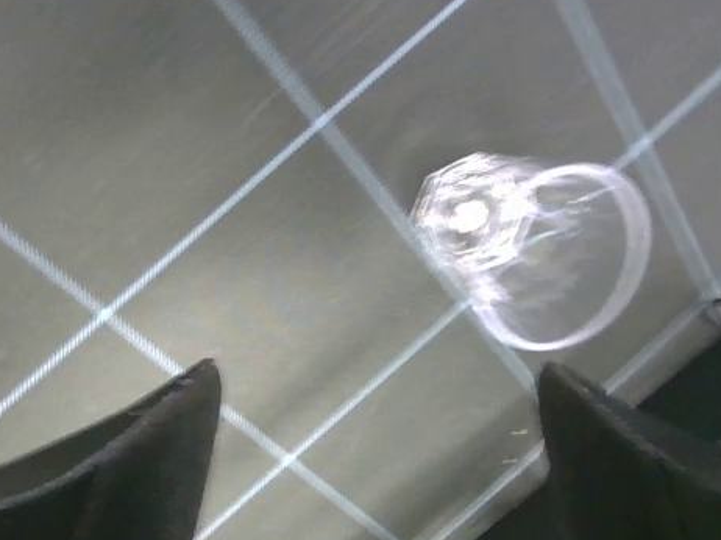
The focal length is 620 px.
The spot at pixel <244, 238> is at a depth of 23.6 cm.
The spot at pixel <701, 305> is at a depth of 31.9 cm.
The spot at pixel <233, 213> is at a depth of 23.2 cm.
